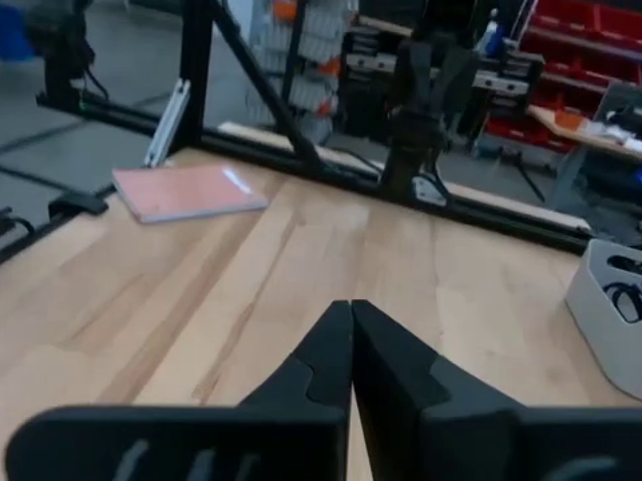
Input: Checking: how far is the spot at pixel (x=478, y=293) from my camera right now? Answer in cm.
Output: The spot at pixel (x=478, y=293) sits about 51.9 centimeters away.
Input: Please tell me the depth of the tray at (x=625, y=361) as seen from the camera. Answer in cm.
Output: Its depth is about 41.7 centimeters.
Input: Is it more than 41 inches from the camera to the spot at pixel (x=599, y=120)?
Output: Yep.
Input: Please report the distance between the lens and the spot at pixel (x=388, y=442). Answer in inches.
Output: Its depth is about 2.8 inches.
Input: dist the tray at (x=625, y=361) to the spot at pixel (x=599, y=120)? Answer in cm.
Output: They're about 246.1 centimeters apart.
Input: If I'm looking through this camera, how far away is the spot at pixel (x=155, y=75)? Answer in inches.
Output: That's 148.4 inches.
